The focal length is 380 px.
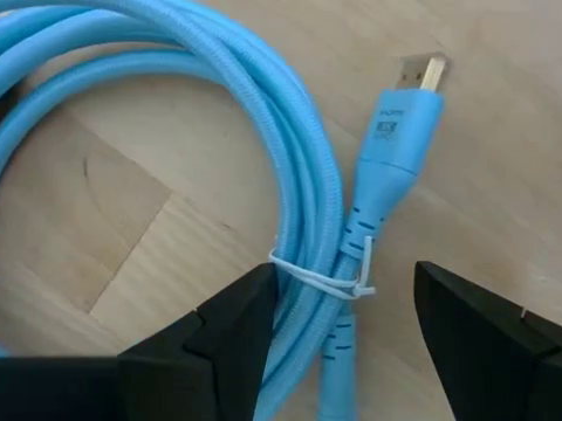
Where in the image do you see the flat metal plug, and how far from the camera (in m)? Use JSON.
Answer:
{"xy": [419, 71], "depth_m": 0.103}

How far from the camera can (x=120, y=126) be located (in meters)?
0.117

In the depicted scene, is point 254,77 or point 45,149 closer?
point 254,77

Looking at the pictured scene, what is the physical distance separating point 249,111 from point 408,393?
95 mm

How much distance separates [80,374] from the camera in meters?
0.036

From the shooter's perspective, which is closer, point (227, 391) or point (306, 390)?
point (227, 391)

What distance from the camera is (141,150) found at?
118 millimetres

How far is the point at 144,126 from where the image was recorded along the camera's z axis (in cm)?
11.7

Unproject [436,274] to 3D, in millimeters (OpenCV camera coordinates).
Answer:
(39, 16, 91)

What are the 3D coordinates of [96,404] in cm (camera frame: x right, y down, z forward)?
(-1.7, 1.8, 3.7)

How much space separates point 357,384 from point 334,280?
0.042m

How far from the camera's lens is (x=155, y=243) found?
0.119 meters

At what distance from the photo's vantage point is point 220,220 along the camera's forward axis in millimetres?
117

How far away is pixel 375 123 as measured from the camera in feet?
0.323

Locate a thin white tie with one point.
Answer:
(326,282)

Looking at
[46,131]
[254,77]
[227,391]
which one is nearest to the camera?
[227,391]

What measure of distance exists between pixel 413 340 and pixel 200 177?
0.082m

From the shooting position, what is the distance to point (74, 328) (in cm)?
12.1

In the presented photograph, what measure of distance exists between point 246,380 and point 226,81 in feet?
0.228
